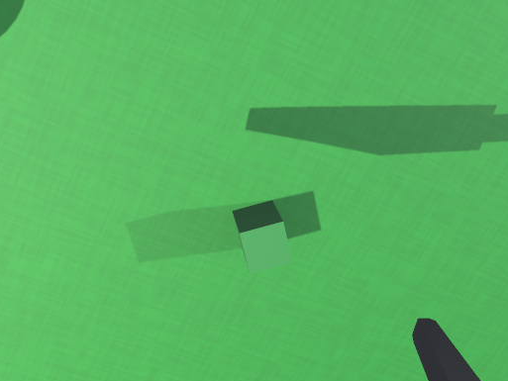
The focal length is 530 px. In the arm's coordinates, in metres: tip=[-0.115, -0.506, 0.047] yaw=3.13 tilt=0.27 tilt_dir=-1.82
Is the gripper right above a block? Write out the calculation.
Block: at (262, 237)
Going straight down, the gripper lands at: (176, 170)
Offset right in the picture: about 0.033 m
Offset up in the picture: about -0.022 m
Picture right, in the arm's axes = (cos(yaw), sin(yaw)) = (cos(3.13), sin(3.13)) = (-1.000, 0.012)
Picture up, in the arm's axes = (-sin(yaw), cos(yaw)) = (-0.012, -1.000)
Move = offset right * picture right + offset up * picture up = 0.033 * (-1.000, 0.012) + (-0.022) * (-0.012, -1.000) = (-0.033, 0.022) m
Target = tip + move = (-0.115, -0.506) + (-0.033, 0.022) = (-0.148, -0.484) m
Distance to move = sqrt((-0.033)^2 + 0.022^2) = 0.040 m
Lined up (within 0.02 m)? 0.040 >= 0.02, so no
